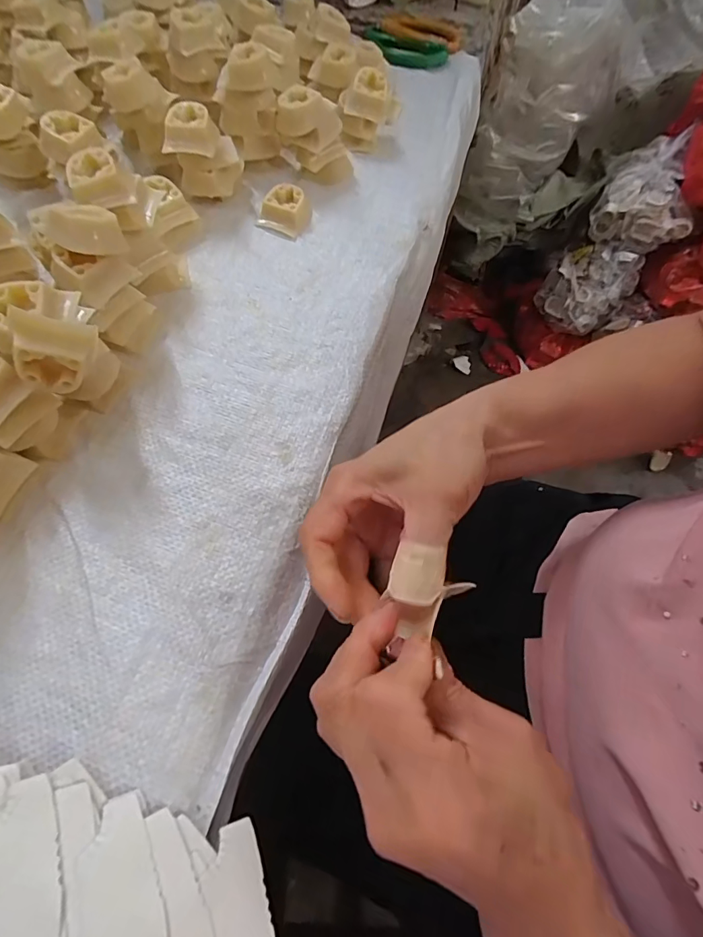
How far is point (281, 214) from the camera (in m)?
0.37
